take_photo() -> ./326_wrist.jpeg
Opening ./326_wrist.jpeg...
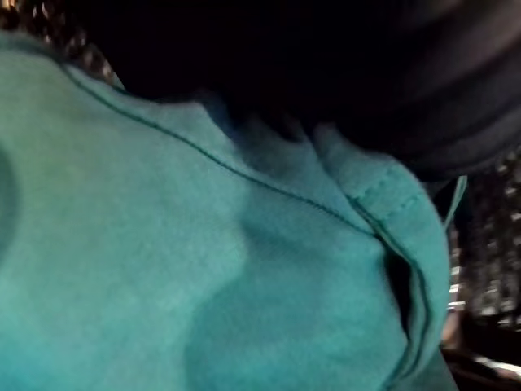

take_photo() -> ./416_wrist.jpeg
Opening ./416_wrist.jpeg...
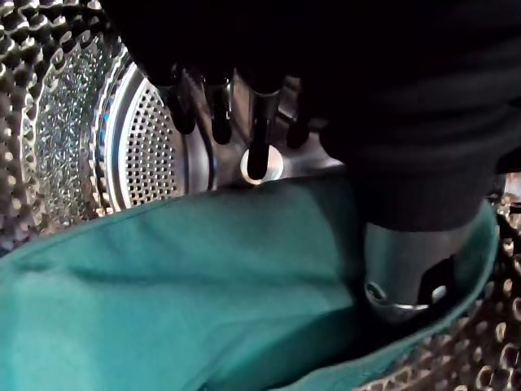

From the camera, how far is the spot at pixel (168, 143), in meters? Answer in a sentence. The spot at pixel (168, 143) has a depth from the camera of 0.466 m.
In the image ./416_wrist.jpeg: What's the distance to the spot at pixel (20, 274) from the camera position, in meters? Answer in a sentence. The range from the camera to the spot at pixel (20, 274) is 0.077 m.
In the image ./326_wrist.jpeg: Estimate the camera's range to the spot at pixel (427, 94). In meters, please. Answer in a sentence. The depth of the spot at pixel (427, 94) is 0.065 m.
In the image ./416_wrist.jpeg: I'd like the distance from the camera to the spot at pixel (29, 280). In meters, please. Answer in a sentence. The distance between the lens and the spot at pixel (29, 280) is 0.076 m.
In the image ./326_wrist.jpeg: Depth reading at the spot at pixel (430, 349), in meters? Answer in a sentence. The z-distance from the camera to the spot at pixel (430, 349) is 0.065 m.
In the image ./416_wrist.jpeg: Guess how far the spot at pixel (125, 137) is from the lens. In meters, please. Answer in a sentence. The spot at pixel (125, 137) appears at a camera distance of 0.428 m.
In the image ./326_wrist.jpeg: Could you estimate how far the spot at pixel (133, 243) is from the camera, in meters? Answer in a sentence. Looking through the camera, the spot at pixel (133, 243) is about 0.049 m away.
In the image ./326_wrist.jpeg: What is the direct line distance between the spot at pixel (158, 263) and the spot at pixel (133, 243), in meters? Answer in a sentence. The direct distance between the spot at pixel (158, 263) and the spot at pixel (133, 243) works out to 0.006 m.
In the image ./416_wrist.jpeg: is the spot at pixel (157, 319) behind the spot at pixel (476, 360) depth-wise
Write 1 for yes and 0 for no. 0
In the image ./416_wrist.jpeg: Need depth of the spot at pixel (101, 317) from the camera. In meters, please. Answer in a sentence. The picture puts the spot at pixel (101, 317) at a depth of 0.077 m.
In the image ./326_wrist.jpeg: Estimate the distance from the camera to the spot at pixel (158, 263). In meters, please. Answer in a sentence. The picture puts the spot at pixel (158, 263) at a depth of 0.050 m.
